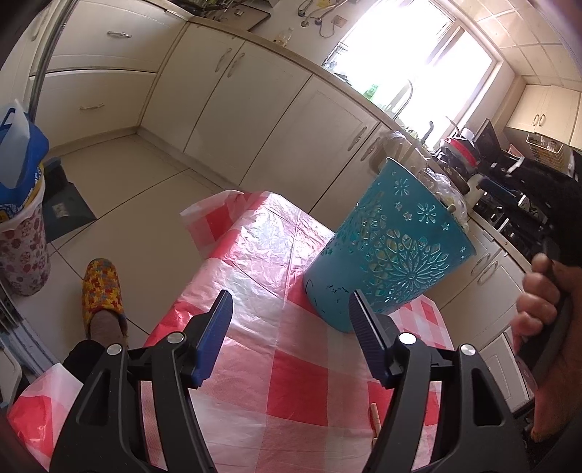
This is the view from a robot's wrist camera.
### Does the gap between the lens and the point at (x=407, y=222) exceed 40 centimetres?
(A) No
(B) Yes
A

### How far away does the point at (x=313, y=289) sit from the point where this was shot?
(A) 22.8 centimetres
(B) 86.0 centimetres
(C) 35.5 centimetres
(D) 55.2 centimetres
A

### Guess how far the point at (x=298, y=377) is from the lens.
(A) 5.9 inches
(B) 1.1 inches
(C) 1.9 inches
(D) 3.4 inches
A

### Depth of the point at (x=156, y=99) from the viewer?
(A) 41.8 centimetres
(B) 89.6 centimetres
B

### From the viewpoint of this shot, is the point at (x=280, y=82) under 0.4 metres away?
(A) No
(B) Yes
A

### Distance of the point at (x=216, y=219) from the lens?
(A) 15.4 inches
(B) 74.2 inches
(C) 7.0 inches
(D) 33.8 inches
A

